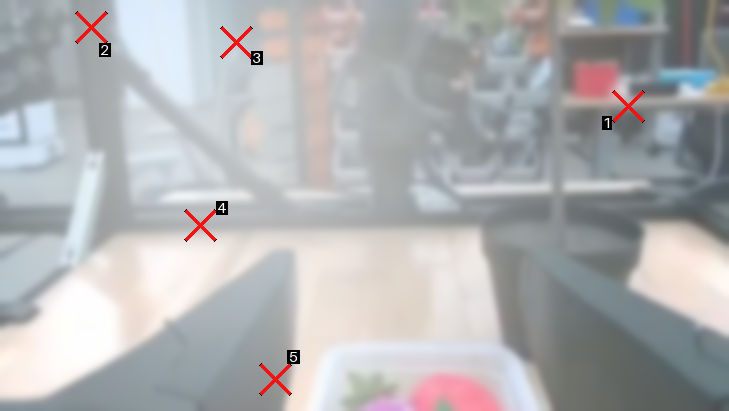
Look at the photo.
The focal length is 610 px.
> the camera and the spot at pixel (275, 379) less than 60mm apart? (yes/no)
no
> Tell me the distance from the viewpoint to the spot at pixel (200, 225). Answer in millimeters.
~788mm
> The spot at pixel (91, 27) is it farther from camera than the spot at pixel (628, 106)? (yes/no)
no
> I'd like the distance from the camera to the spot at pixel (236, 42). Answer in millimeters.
~4723mm
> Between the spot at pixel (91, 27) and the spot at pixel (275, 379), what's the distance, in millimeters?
~727mm
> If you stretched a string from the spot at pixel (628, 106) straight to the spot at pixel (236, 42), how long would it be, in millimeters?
~3402mm
